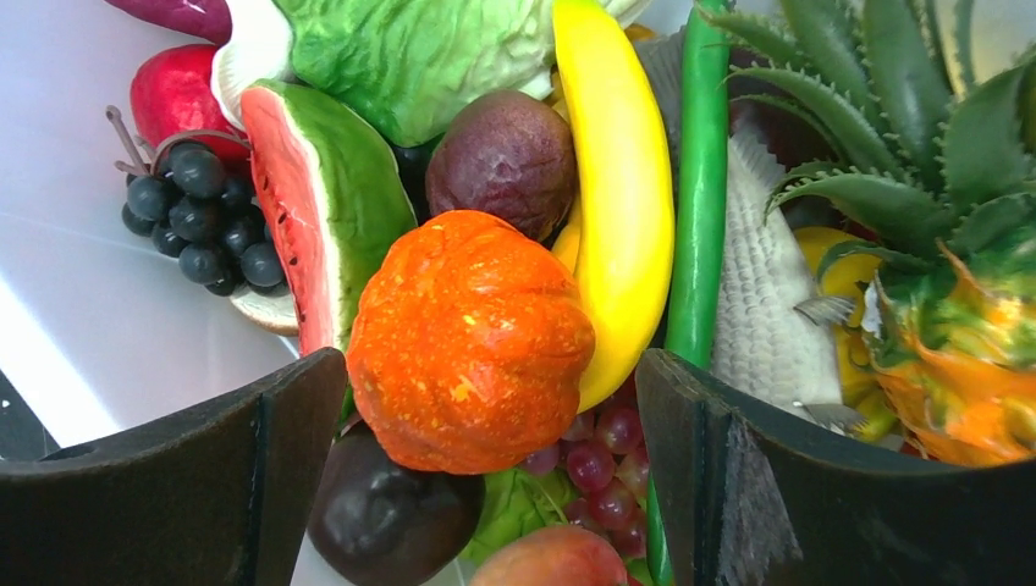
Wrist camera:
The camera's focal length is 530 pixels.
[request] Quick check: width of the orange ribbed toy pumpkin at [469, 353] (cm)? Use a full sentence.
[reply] Side to side, the width of the orange ribbed toy pumpkin at [469, 353] is about 6.6 centimeters.
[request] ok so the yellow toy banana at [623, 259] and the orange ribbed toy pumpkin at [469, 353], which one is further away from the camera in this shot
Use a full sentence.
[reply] Checking the yellow toy banana at [623, 259] against the orange ribbed toy pumpkin at [469, 353], the farther from the camera turns out to be the yellow toy banana.
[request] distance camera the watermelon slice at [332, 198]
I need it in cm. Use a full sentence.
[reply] Looking through the camera, the watermelon slice at [332, 198] is about 17.8 centimeters away.
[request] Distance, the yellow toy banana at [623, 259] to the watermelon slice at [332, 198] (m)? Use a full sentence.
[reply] The direct distance between the yellow toy banana at [623, 259] and the watermelon slice at [332, 198] works out to 0.099 meters.
